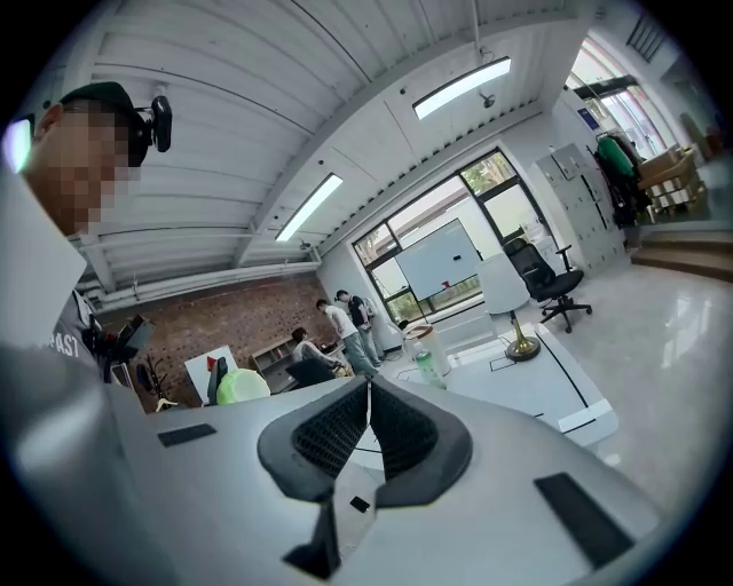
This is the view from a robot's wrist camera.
A string stretched from the surface at (511,259) to the surface at (527,260) would measure 0.7 feet.
From the lens, the surface at (527,260) is about 5.4 feet away.
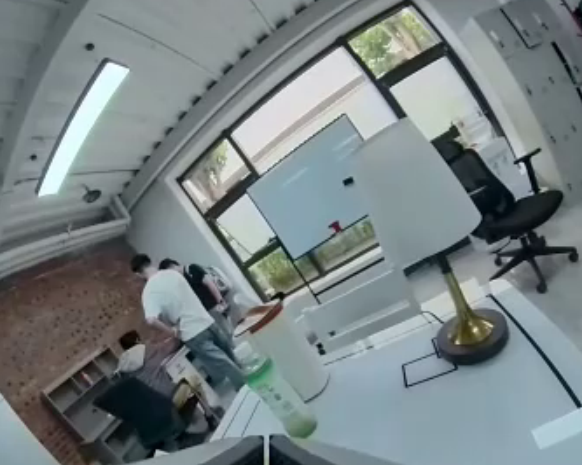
A string stretched from the surface at (261,219) to the surface at (44,352) would measure 9.4 feet.
From the lens, the surface at (261,219) is about 11.1 feet away.
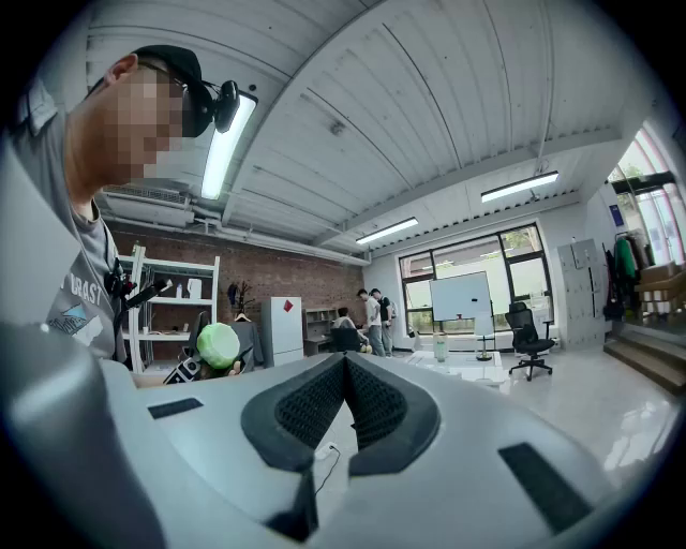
A string stretched from the surface at (470,264) to the surface at (437,271) would measure 2.6 feet.
From the lens, the surface at (402,297) is about 13.6 feet away.
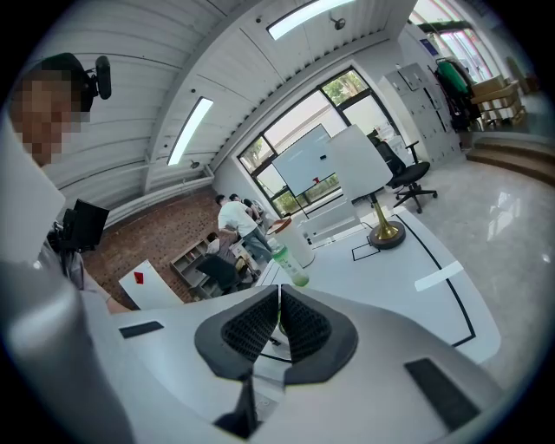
A string stretched from the surface at (348,179) to the surface at (208,211) would measure 11.5 feet.
From the lens, the surface at (348,179) is about 1.0 feet away.
